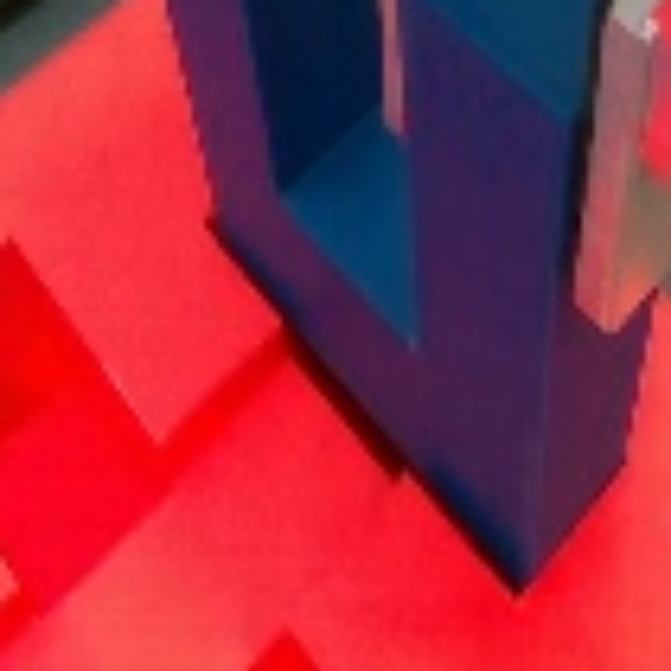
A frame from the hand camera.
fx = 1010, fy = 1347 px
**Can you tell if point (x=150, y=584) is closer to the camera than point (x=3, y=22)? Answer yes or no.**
yes

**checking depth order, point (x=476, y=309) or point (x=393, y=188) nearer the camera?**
Looks like point (x=476, y=309).

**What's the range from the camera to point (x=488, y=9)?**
That's 128 millimeters.

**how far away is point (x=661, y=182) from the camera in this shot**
Close to 123 millimeters.

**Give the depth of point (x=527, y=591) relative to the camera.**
About 192 millimeters.

